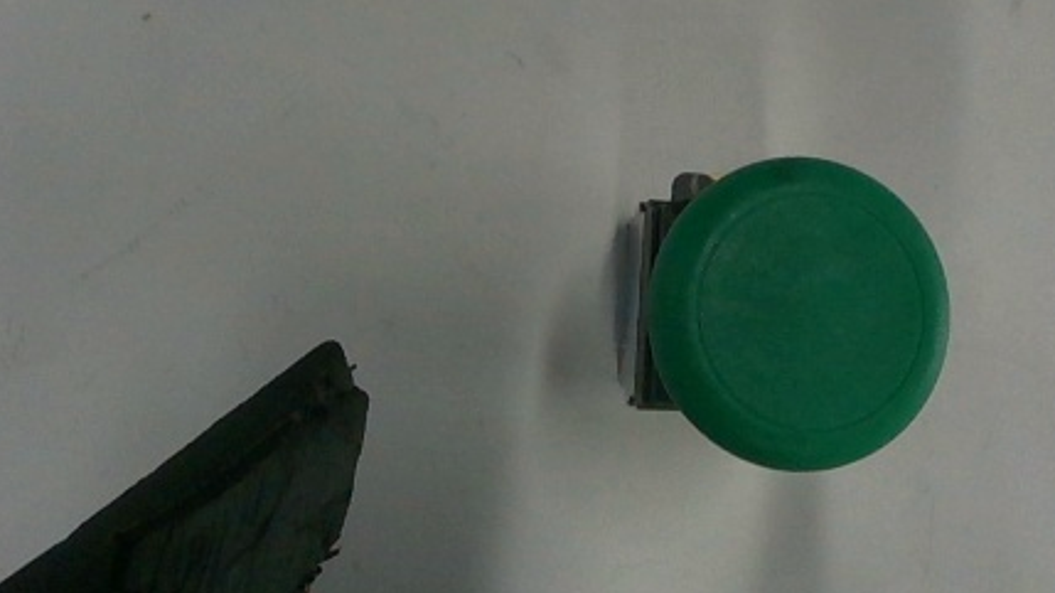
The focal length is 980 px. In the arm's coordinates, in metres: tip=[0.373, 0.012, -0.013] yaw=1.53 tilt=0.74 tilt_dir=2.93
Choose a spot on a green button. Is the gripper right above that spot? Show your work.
Green button: at (800, 316)
Where the gripper would land: (733, 373)
Gap right in the picture ≈ 0.008 m
Gap up in the picture ≈ 0.006 m
Picture right, in the arm's axes = (cos(yaw), sin(yaw)) = (cos(1.53), sin(1.53)) = (0.041, 0.999)
Picture up, in the arm's axes = (-sin(yaw), cos(yaw)) = (-0.999, 0.041)
Move = gap right × picture right + gap up × picture up = 0.008 × (0.041, 0.999) + 0.006 × (-0.999, 0.041) = (-0.006, 0.008) m
Target = tip + move = (0.373, 0.012) + (-0.006, 0.008) = (0.367, 0.020) m
Length of the move = √((-0.006)² + 0.008²) = 0.010 m
Lined up (within 0.02 m)? 0.010 < 0.02, so yes
